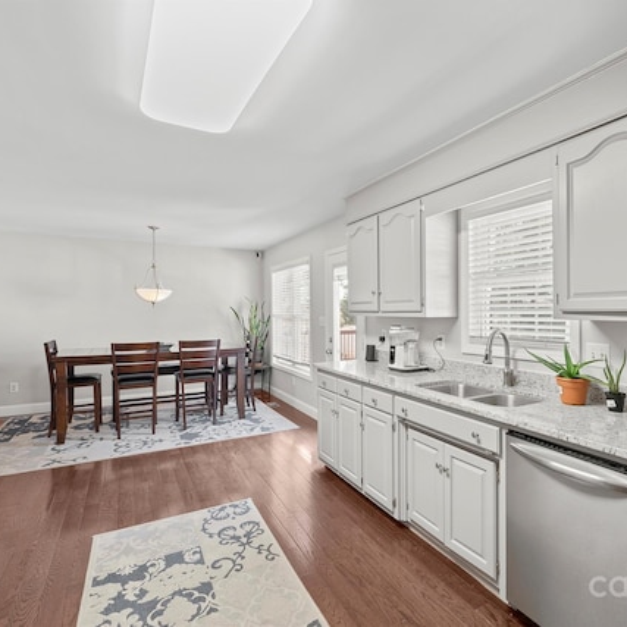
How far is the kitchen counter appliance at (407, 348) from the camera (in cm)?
320.9
